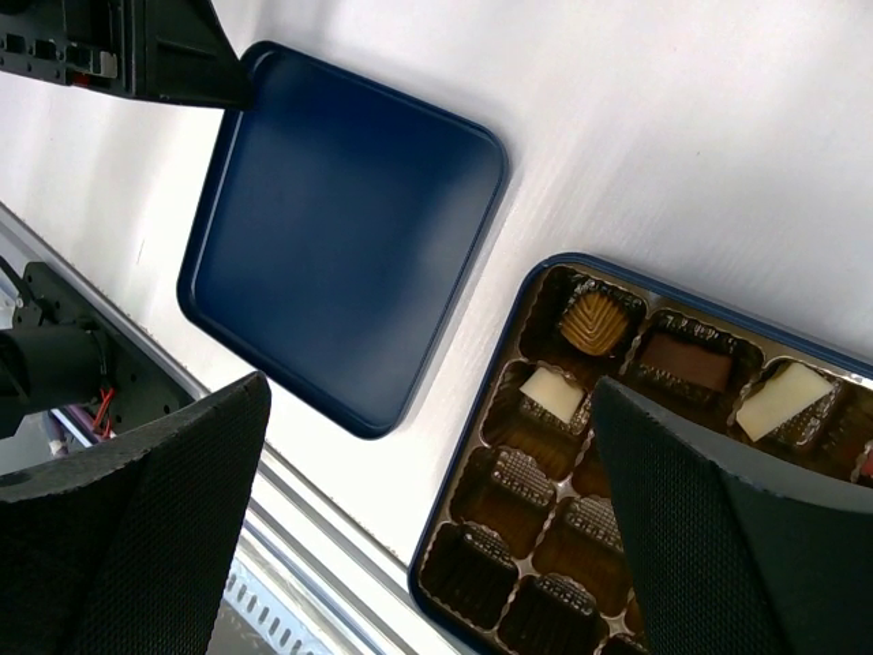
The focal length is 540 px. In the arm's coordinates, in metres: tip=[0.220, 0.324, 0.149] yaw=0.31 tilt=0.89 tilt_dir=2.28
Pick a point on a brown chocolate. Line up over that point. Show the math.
Brown chocolate: pixel (689, 362)
Where the gripper would land: (517, 357)
Error right in the picture ≈ 0.065 m
Error up in the picture ≈ -0.002 m
Picture right, in the arm's axes = (cos(yaw), sin(yaw)) = (cos(0.31), sin(0.31)) = (0.952, 0.305)
Picture up, in the arm's axes = (-sin(yaw), cos(yaw)) = (-0.305, 0.952)
Move = error right × picture right + error up × picture up = 0.065 × (0.952, 0.305) + (-0.002) × (-0.305, 0.952) = (0.062, 0.018) m
Goal = tip + move = (0.220, 0.324) + (0.062, 0.018) = (0.282, 0.342) m
Length of the move = √(0.062² + 0.018²) = 0.065 m
Lined up to begin with (within 0.02 m)? 0.065 ≥ 0.02, so no
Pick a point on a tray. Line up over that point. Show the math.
Tray: pixel (349, 198)
Where the gripper would land: (517, 357)
Error right in the picture ≈ -0.116 m
Error up in the picture ≈ 0.079 m
Picture right, in the arm's axes = (cos(yaw), sin(yaw)) = (cos(0.31), sin(0.31)) = (0.952, 0.305)
Picture up, in the arm's axes = (-sin(yaw), cos(yaw)) = (-0.305, 0.952)
Move = error right × picture right + error up × picture up = -0.116 × (0.952, 0.305) + 0.079 × (-0.305, 0.952) = (-0.135, 0.040) m
Goal = tip + move = (0.220, 0.324) + (-0.135, 0.040) = (0.085, 0.364) m
Length of the move = √((-0.135)² + 0.040²) = 0.141 m
Lined up to begin with (within 0.02 m)? 0.141 ≥ 0.02, so no
